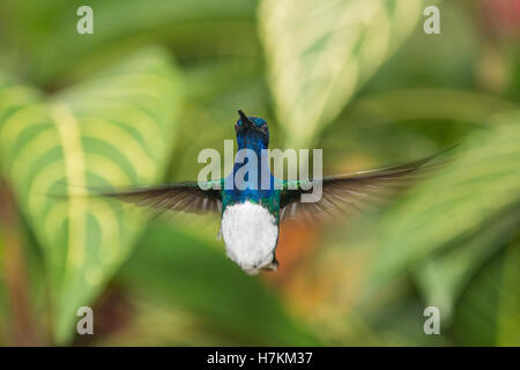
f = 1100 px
the hummingbird at (x=265, y=202) camera range	15 inches.
